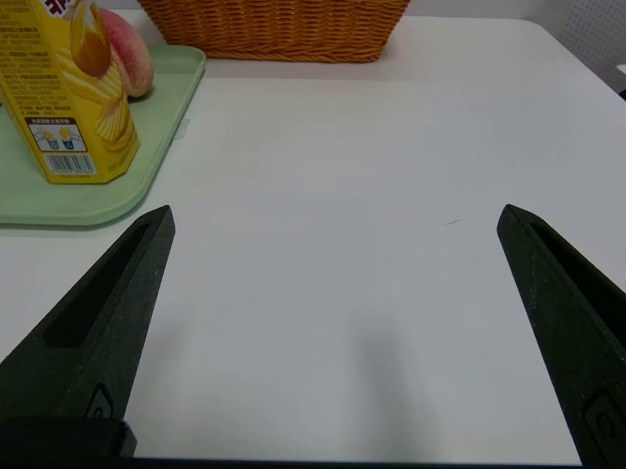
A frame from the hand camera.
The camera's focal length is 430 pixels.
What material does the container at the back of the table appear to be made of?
Woven wicker or rattan-like material.
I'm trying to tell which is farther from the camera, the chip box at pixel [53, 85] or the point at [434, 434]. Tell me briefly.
Looks like the chip box at pixel [53, 85].
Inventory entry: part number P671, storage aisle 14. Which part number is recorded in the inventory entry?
The recorded part number is P671.
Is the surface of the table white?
Yes, it is white.
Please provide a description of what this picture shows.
The picture shows a mostly empty white table between two dark gripper fingers, with a yellow package and a pinkish, peach-like object on a green tray at the left and a brown woven basket at the back.
